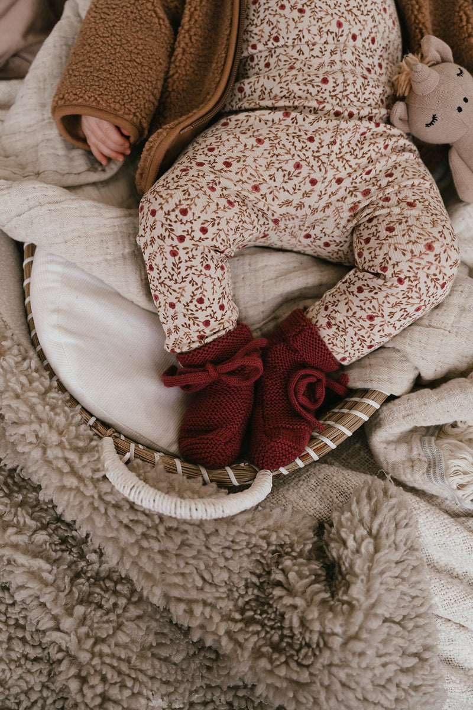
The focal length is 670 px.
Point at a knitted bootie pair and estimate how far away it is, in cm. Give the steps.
Position in the image: (238, 396)
Edge pixels: (178, 437), (329, 351)
Size in pixels = sqrt((329 - 178)**2 + (437 - 351)**2) = 174 px
Physical size ~ 14.0 cm
Depth = focal length * physical size / size in pixels = 670 * 14.0 / 174 = 53.9 cm
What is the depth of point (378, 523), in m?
0.513
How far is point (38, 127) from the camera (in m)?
0.647
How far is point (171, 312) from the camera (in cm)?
53.7
